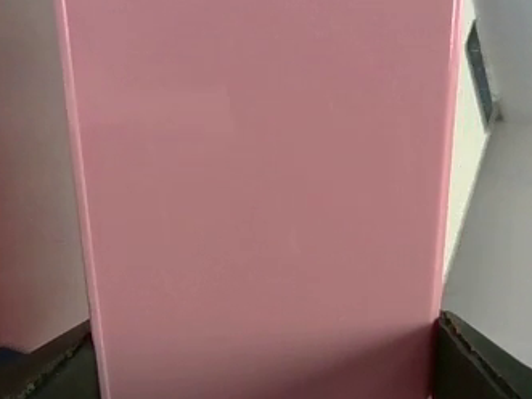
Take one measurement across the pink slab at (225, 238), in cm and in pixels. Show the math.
Real size ~ 6.7 cm
Endpoints: (85, 238), (441, 238)
Size in the image = 441 - 85 = 356 px
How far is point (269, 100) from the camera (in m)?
0.110
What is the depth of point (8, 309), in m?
0.184
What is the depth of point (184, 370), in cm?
12.2
